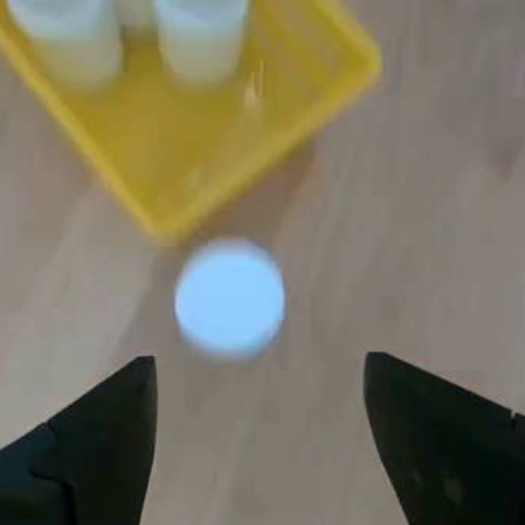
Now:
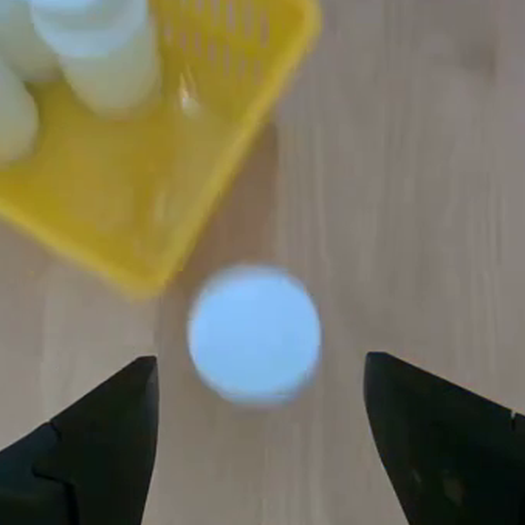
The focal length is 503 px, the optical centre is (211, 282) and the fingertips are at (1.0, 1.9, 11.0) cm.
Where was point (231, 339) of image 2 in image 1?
[208, 297]
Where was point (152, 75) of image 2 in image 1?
[230, 63]
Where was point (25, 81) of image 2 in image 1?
[122, 28]
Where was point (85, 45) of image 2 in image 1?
[185, 17]
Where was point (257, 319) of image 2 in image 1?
[233, 288]
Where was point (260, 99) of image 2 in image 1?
[309, 117]
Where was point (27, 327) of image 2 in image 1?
[48, 232]
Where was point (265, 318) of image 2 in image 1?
[240, 289]
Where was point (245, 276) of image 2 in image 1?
[235, 250]
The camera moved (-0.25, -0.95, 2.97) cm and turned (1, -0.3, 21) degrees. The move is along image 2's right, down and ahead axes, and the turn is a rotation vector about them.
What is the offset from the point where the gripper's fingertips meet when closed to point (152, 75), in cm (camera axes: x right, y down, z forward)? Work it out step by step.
Match in image 1: (230, 63)
Lens distortion: small
Corrected for the turn = (230, 63) rotated by (-1, 0.3, -21) degrees = (155, 80)
Shift in y = 80 - 75 = 5 px, too small to triangulate
Depth ≈ 20.3 cm
Right of the camera = (x - centre x) × depth / focal length = (152 - 211) × 20.3 / 503 = -2.4 cm
Down from the camera = (y - centre y) × depth / focal length = (75 - 282) × 20.3 / 503 = -8.4 cm
From the fingertips = (right, down, depth) - fingertips = (-2.4, -8.4, 20.3) - (1.0, 1.9, 11.0) = (-3.4, -10.3, 9.3) cm
Would closing now pinch that exact spot? no
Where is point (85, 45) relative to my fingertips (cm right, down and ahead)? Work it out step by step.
Match in image 1: (185, 17)
Lens distortion: small
Corrected for the turn = (185, 17) rotated by (-1, 0.3, -21) degrees = (97, 54)
Shift in x = 97 - 85 = 12 px
Pixels from centre = 97 - 211 = -114 px
Depth = (focal length × move right - pixels from centre × move ahead) / shift = (503 × (-0.25) - (-114) × 2.97) / 12 = (-125.75 - (-338.58)) / 12 = 212.83 / 12 = 17.7 cm
Right of the camera = (x - centre x) × depth / focal length = (85 - 211) × 17.7 / 503 = -4.4 cm
Down from the camera = (y - centre y) × depth / focal length = (45 - 282) × 17.7 / 503 = -8.3 cm
From the fingertips = (right, down, depth) - fingertips = (-4.4, -8.3, 17.7) - (1.0, 1.9, 11.0) = (-5.4, -10.2, 6.7) cm
Would closing now pinch that exact spot? no
